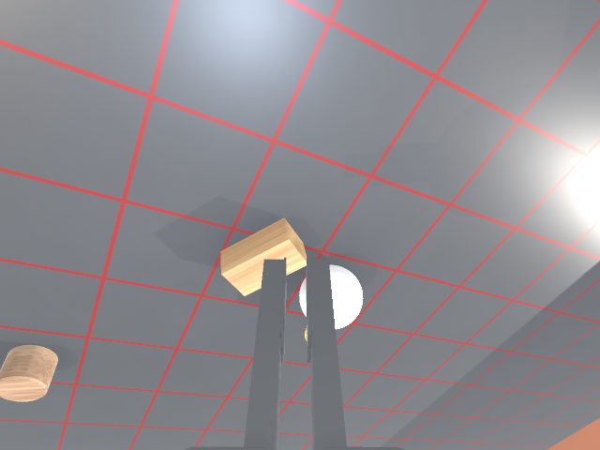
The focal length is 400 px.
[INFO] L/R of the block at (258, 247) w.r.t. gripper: Left.
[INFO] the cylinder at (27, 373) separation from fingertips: 19.6 cm.
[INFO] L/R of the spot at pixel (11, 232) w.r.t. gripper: Left.
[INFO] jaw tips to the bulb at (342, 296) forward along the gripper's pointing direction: 5.2 cm.
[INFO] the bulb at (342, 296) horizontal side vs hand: Right.
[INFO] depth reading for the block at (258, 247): 20.5 cm.
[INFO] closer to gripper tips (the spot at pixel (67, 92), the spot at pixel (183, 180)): The spot at pixel (183, 180).
